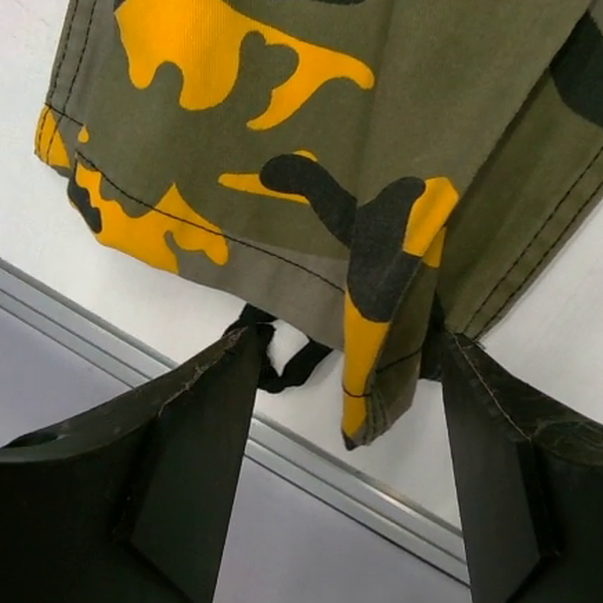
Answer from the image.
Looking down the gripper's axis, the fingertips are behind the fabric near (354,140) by 67 mm.
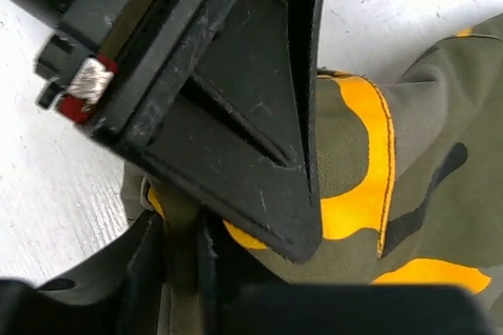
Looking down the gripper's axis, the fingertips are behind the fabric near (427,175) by 28 mm.
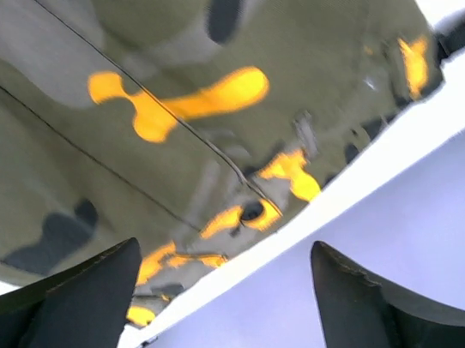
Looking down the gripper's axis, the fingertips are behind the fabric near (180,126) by 63 mm.
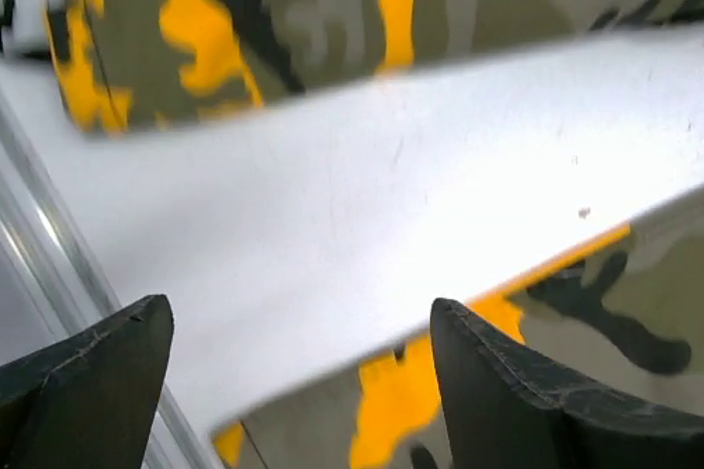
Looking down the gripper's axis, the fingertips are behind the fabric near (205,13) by 169 mm.
